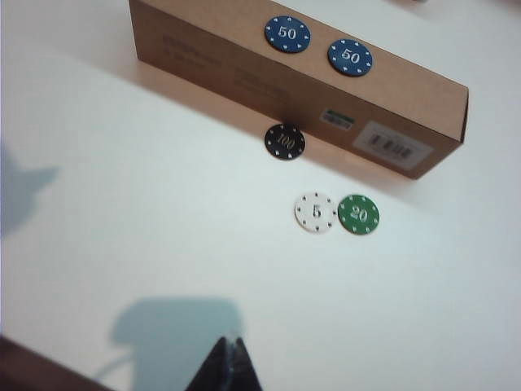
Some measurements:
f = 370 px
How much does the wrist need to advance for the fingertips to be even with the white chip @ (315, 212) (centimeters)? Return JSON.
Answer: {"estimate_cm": 20.7}
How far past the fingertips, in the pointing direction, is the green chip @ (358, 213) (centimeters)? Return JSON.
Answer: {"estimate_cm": 21.3}
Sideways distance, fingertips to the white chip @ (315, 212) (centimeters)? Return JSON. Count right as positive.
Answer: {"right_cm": 4.9}
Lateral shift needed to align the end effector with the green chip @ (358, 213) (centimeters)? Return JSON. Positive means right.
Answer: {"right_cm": 8.8}
